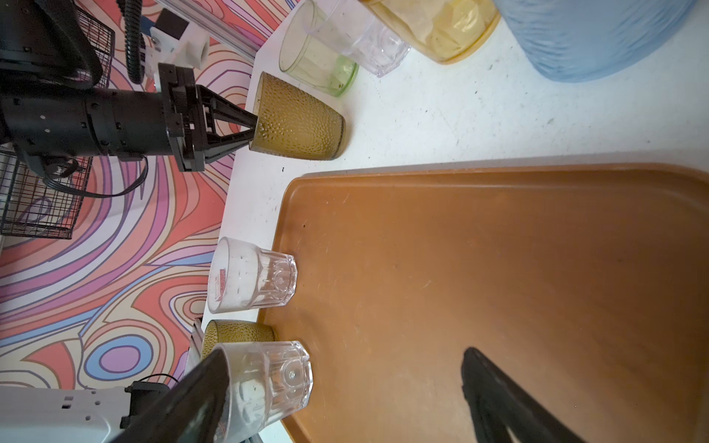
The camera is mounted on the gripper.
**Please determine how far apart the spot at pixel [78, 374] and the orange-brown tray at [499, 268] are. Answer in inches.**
32.4 inches

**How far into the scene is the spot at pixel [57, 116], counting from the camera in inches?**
8.0 inches

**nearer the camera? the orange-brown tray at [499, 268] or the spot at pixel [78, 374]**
the orange-brown tray at [499, 268]

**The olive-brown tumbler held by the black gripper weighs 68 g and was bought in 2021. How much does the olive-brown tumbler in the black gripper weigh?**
The olive-brown tumbler weighs 68 g.

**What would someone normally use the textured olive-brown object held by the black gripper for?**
Drinking from

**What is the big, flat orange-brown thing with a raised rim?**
A tray

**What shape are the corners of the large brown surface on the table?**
Its corners are rounded.

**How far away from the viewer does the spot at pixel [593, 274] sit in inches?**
4.9 inches

